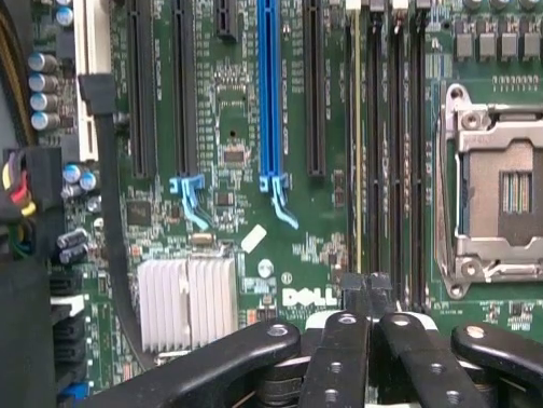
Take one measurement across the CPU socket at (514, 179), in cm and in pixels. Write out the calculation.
Real size ~ 8.3 cm
Endpoints: (512, 105), (517, 281)
Size in pixels = sqrt((517 - 512)**2 + (281 - 105)**2) = 176 px
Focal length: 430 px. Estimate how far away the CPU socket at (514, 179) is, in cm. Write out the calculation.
Distance = focal length * real size / size in pixels = 430 * 8.3 / 176 = 20.3 cm
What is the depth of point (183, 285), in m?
0.200
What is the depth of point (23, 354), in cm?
16.9
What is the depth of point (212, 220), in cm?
20.6
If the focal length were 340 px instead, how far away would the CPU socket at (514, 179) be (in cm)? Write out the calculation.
Distance = focal length * real size / size in pixels = 340 * 8.3 / 176 = 16.0 cm
